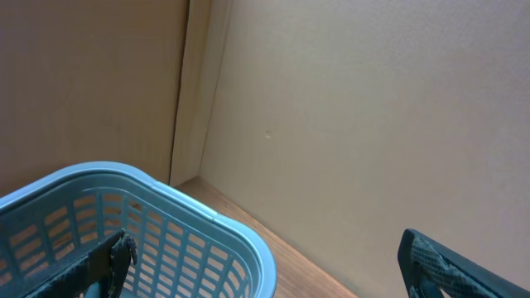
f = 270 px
How distant is the blue basket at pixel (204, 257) from the gripper fingertips?
~12.0 inches
